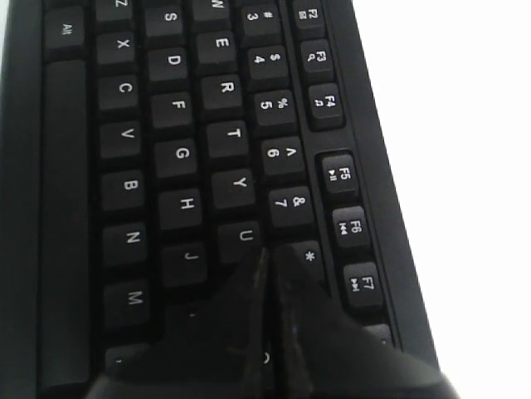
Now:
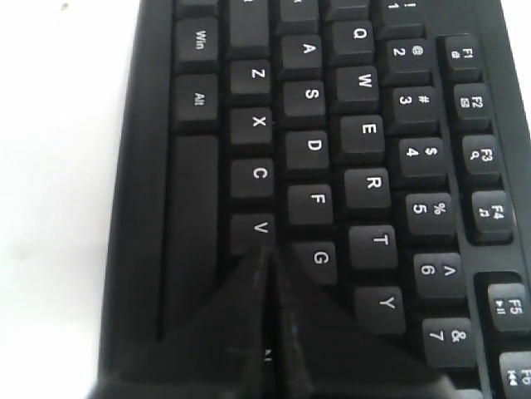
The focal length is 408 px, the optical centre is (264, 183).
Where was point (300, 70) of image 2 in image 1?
out of view
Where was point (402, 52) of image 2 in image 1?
out of view
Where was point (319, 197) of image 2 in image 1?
[179, 103]
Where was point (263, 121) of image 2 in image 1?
[127, 43]
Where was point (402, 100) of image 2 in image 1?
[250, 17]
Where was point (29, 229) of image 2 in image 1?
out of view
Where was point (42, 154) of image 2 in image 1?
out of view
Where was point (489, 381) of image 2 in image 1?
[325, 236]
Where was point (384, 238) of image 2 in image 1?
[236, 132]
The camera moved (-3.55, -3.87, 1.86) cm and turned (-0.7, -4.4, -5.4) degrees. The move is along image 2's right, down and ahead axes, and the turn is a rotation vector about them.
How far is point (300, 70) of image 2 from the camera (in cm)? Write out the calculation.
Same point in image 1: out of view, so can't triangulate
Depth by eye ≈ 15.0 cm
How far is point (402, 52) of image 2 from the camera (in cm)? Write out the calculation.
Same point in image 1: out of view, so can't triangulate
Depth by eye ≈ 15.0 cm
